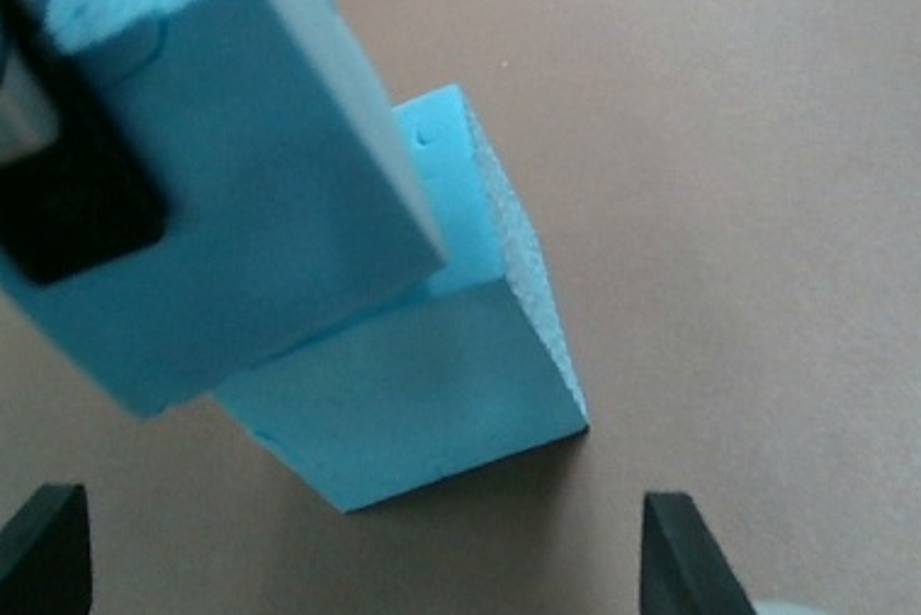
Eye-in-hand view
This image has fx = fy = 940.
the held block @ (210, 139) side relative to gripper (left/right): left
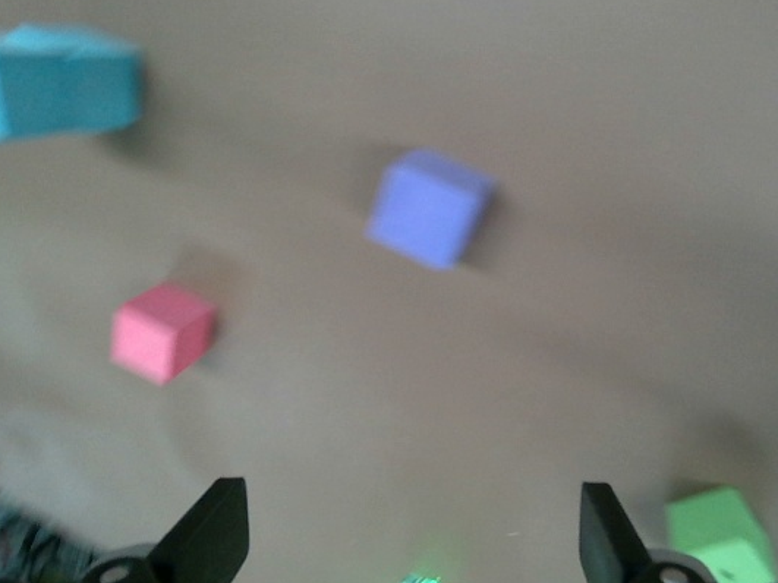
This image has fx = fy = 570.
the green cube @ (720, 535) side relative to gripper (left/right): right
